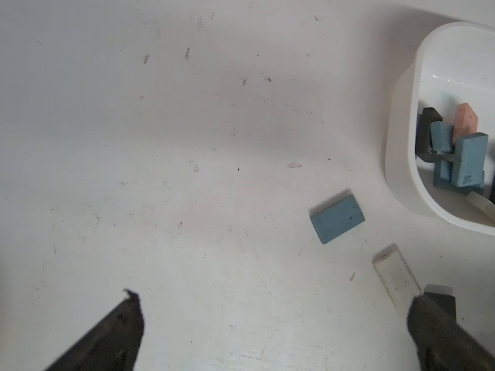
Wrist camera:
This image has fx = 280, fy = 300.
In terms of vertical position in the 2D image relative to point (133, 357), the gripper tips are further up.
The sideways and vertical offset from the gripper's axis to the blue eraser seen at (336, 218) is 5.8 cm right and 7.5 cm down.
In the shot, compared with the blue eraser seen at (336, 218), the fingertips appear lower.
